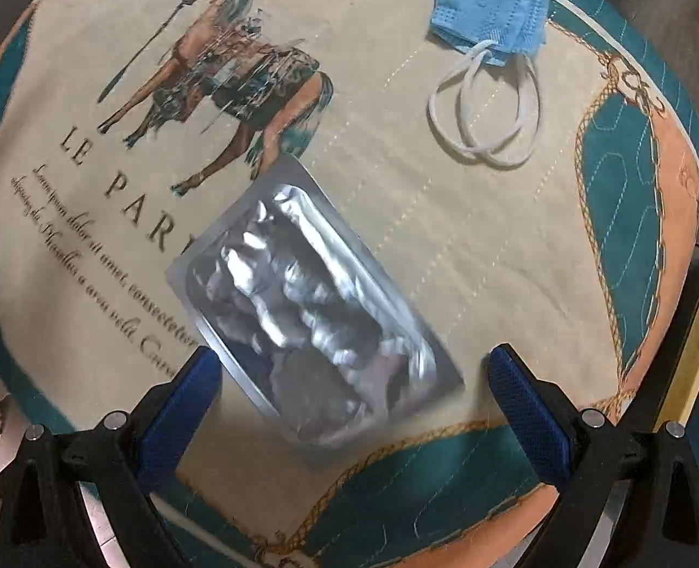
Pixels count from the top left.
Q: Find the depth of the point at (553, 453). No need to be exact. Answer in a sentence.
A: Seen from the camera, the point at (553, 453) lies at a depth of 6 centimeters.
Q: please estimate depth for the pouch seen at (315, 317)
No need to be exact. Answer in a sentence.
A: The pouch seen at (315, 317) has a depth from the camera of 11 centimeters.
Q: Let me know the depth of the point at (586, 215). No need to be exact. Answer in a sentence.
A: The picture puts the point at (586, 215) at a depth of 11 centimeters.
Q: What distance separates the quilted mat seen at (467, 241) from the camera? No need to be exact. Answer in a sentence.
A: The distance between the camera and the quilted mat seen at (467, 241) comes out to 11 centimeters.
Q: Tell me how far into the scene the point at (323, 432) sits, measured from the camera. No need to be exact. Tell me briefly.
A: The point at (323, 432) is at a depth of 11 centimeters.
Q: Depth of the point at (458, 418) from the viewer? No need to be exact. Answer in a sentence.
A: Seen from the camera, the point at (458, 418) lies at a depth of 11 centimeters.
